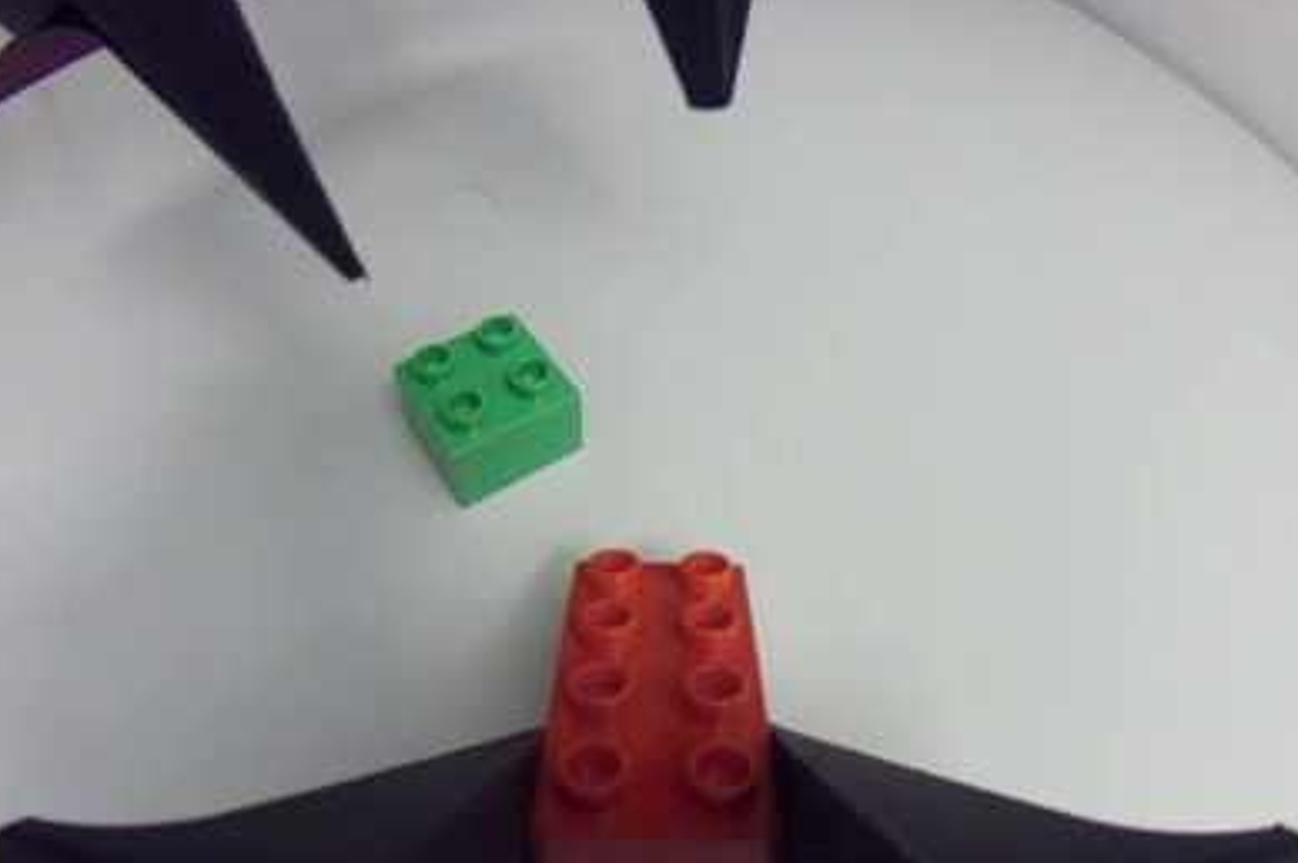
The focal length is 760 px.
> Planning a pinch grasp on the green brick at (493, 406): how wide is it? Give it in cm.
My estimate is 3.4 centimeters.
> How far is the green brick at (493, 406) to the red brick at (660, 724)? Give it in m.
Best guess: 0.080 meters.
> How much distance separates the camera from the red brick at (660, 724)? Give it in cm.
Around 11.0 centimeters.
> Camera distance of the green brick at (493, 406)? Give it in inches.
Roughly 6.1 inches from the viewpoint.
